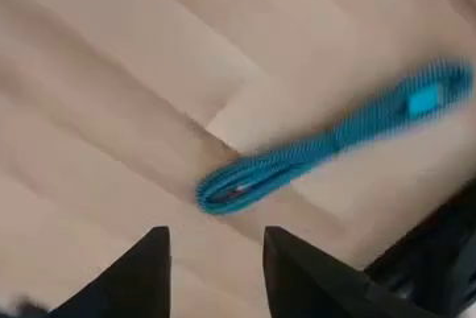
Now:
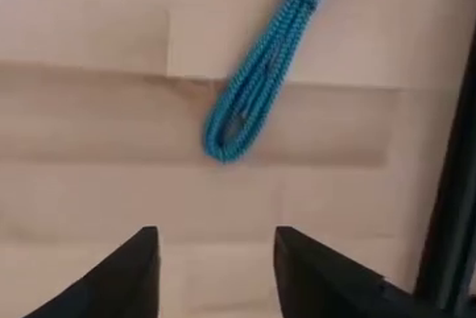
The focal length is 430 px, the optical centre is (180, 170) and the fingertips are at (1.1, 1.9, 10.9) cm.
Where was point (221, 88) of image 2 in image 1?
[235, 159]
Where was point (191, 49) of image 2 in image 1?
[235, 121]
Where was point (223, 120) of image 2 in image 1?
[224, 185]
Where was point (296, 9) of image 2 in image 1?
[324, 144]
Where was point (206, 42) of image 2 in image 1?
[248, 122]
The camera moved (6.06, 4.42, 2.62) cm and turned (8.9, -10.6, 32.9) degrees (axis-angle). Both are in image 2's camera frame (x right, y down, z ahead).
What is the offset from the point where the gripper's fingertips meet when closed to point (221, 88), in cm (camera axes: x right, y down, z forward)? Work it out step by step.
In image 1: (235, 159)
Lens distortion: small
Corrected for the turn = (235, 159) rotated by (-8.9, 10.6, -32.9) degrees = (318, 171)
Shift in x = 318 - 221 = 97 px
Pixels from centre = 318 - 180 = 138 px
Depth = (focal length * move right - pixels from centre * move ahead) / shift = (430 * 6.06 - 138 * 2.62) / 97 = (2605.8 - 361.56) / 97 = 2244.24 / 97 = 23.1 cm
Right of the camera = (x - centre x) * depth / focal length = (221 - 180) * 23.1 / 430 = 2.2 cm
Down from the camera = (y - centre y) * depth / focal length = (88 - 170) * 23.1 / 430 = -4.4 cm
From the fingertips = (right, down, depth) - fingertips = (2.2, -4.4, 23.1) - (1.1, 1.9, 10.9) = (1.1, -6.3, 12.2) cm
Between the fingers? no
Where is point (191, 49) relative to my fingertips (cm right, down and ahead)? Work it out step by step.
In image 1: (235, 121)
Lens distortion: small
Corrected for the turn = (235, 121) rotated by (-8.9, 10.6, -32.9) degrees = (295, 139)
Shift in x = 295 - 191 = 104 px
Pixels from centre = 295 - 180 = 115 px
Depth = (focal length * move right - pixels from centre * move ahead) / shift = (430 * 6.06 - 115 * 2.62) / 104 = (2605.8 - 301.3) / 104 = 2304.5 / 104 = 22.2 cm
Right of the camera = (x - centre x) * depth / focal length = (191 - 180) * 22.2 / 430 = 0.6 cm
Down from the camera = (y - centre y) * depth / focal length = (49 - 170) * 22.2 / 430 = -6.2 cm
From the fingertips = (right, down, depth) - fingertips = (0.6, -6.2, 22.2) - (1.1, 1.9, 10.9) = (-0.5, -8.1, 11.3) cm
Between the fingers? no
